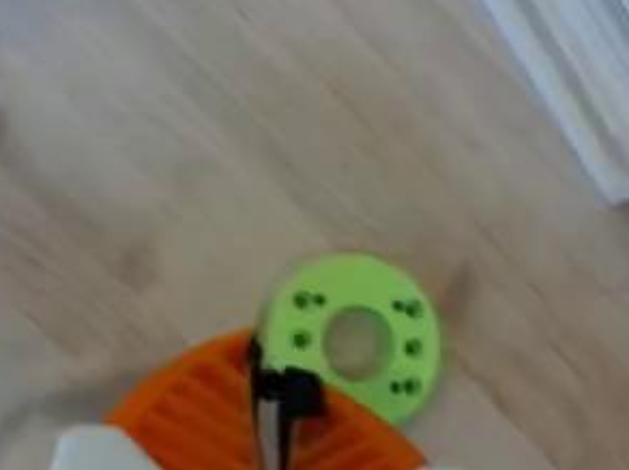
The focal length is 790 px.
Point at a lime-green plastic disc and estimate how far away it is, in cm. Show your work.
Position in the image: (344, 282)
Edge pixels: (278, 291), (439, 367)
Span in the image = √((439 − 278)² + (367 − 291)²) = 178 px
Actual span ≈ 8.9 cm
Depth = focal length × actual span ÷ span in the image = 790 × 8.9 ÷ 178 = 39.5 cm
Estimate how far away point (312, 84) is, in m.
0.407
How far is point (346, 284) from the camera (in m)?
0.386
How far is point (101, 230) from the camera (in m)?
0.384
